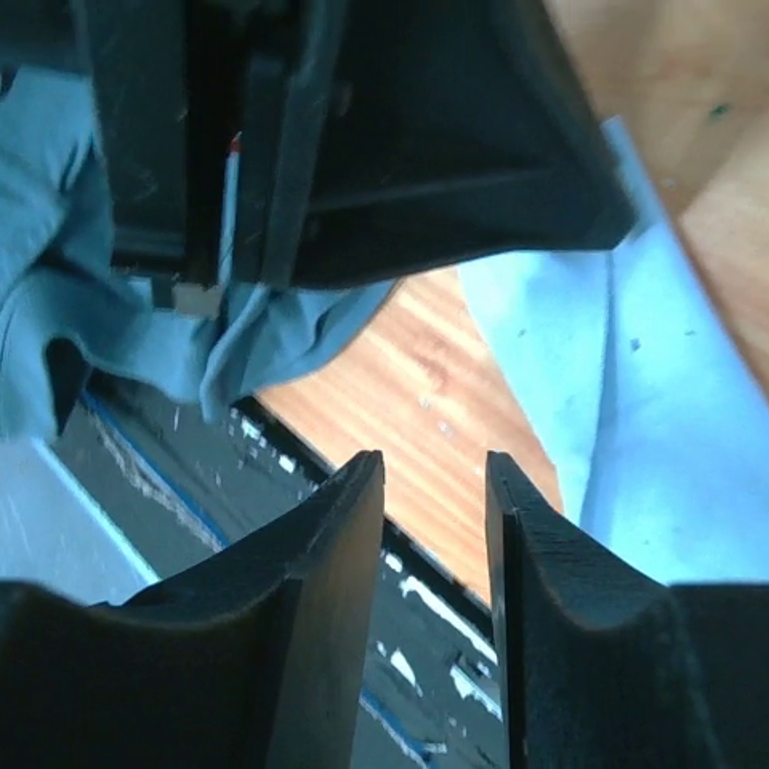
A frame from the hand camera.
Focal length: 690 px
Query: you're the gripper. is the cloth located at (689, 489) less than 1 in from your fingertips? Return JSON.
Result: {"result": false}
